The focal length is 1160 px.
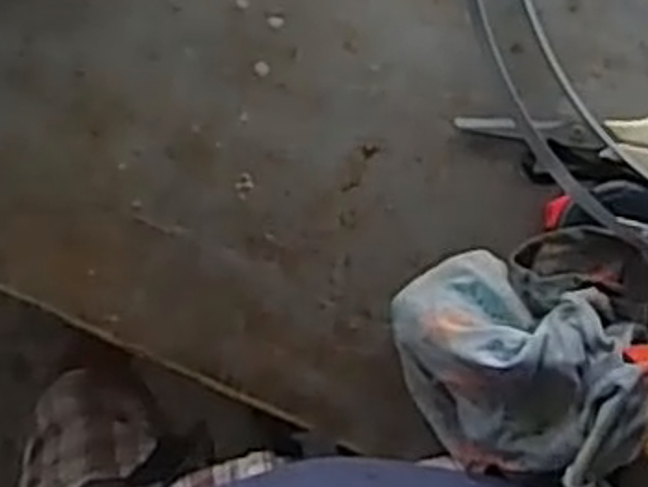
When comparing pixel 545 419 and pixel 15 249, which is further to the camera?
pixel 15 249

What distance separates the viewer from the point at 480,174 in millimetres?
687

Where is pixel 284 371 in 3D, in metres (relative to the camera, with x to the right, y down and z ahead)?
(-0.023, 0.075, 0.701)

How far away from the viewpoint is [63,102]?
2.282ft

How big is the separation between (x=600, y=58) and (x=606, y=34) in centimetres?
1.6

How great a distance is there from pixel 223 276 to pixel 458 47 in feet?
0.643

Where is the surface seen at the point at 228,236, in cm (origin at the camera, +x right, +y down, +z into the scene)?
(-5.5, -0.5, 70.0)

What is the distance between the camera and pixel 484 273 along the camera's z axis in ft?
2.178

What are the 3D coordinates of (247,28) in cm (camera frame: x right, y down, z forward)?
(-4.6, -12.9, 70.0)

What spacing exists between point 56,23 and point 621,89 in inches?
13.30

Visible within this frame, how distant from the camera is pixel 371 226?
69.4 cm

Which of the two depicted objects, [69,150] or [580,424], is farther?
[69,150]

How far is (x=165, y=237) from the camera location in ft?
2.299

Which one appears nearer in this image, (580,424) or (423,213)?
(580,424)

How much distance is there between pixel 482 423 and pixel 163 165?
0.237 m

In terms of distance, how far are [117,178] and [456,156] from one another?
198mm

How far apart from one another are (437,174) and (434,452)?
16.2 centimetres

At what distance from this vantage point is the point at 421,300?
0.662 m

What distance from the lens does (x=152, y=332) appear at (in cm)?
70.4

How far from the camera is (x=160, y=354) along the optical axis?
0.705 m

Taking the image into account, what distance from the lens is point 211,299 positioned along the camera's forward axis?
0.703m
